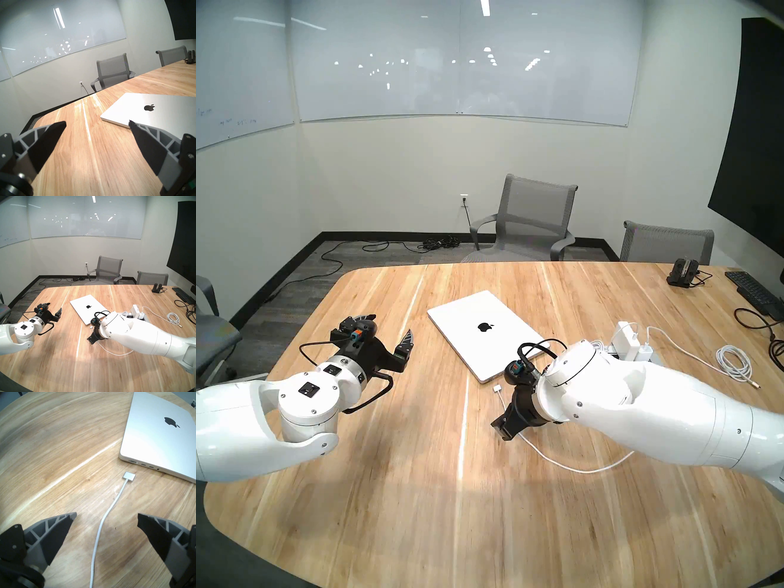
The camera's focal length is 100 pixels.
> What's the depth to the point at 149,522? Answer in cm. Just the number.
8.4
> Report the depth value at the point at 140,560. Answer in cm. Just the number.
12.1
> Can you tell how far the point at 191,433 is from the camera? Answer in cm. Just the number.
18.5
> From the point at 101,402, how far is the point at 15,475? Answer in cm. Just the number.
27.7
